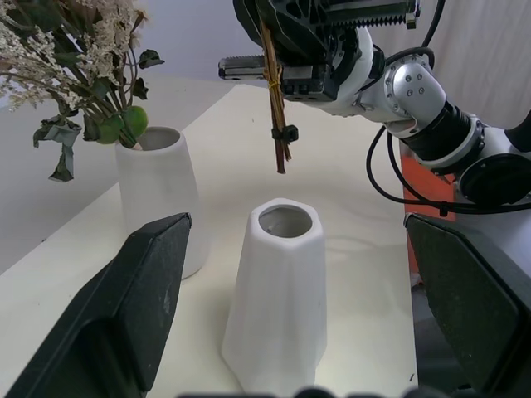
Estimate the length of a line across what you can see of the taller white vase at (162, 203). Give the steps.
True size ≈ 6.6 cm
Endpoints: (123, 211), (198, 196)
Apparent size = √((198 - 123)² + (211 - 196)²) = 76 px
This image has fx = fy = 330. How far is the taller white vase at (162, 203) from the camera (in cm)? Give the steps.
Depth = focal length · true size / apparent size = 330 · 6.6 / 76 = 28.7 cm
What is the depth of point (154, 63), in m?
0.262
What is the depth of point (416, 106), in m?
0.277
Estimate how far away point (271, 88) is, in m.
0.153
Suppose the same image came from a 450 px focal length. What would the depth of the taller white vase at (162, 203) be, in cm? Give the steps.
Depth = focal length · true size / apparent size = 450 · 6.6 / 76 = 39.1 cm
